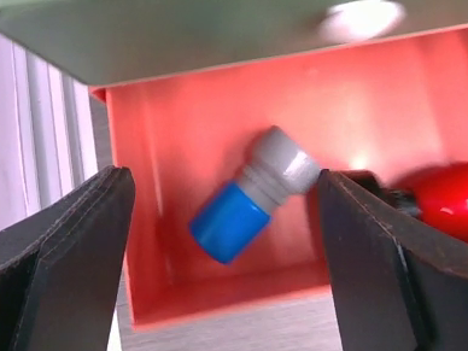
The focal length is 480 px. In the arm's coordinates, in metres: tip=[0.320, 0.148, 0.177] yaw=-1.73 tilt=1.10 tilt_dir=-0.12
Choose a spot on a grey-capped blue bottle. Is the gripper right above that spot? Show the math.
Grey-capped blue bottle: at (279, 171)
Spot straight below the gripper: (237, 195)
Offset right in the image ≈ 0.019 m
Offset up in the image ≈ 0.010 m
Image right, in the arm's axes = (cos(yaw), sin(yaw)) = (cos(-1.73), sin(-1.73)) = (-0.159, -0.987)
Image up, in the arm's axes = (-sin(yaw), cos(yaw)) = (0.987, -0.159)
Move = offset right × image right + offset up × image up = 0.019 × (-0.159, -0.987) + 0.010 × (0.987, -0.159) = (0.007, -0.020) m
New position = tip + move = (0.320, 0.148) + (0.007, -0.020) = (0.327, 0.128) m
Distance to move = √(0.007² + (-0.020)²) = 0.021 m
Lined up (within 0.02 m)? 0.021 ≥ 0.02, so no
